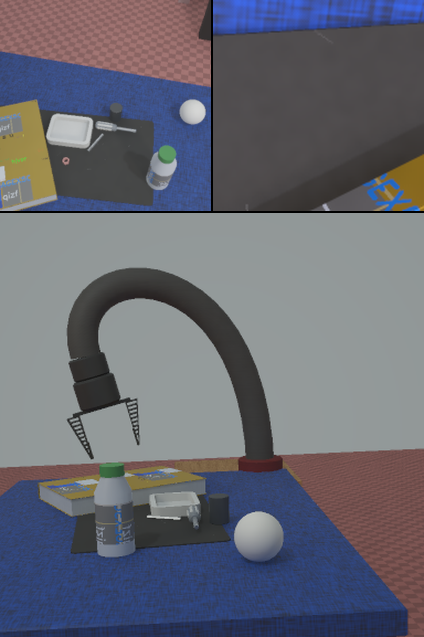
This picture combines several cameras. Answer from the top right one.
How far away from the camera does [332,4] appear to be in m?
0.147

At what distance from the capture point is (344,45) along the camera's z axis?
151 millimetres

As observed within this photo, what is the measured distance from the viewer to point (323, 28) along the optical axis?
0.148m

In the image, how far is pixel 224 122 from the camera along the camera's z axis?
0.483ft

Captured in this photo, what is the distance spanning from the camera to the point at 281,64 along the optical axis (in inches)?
5.77

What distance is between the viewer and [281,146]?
0.517 ft
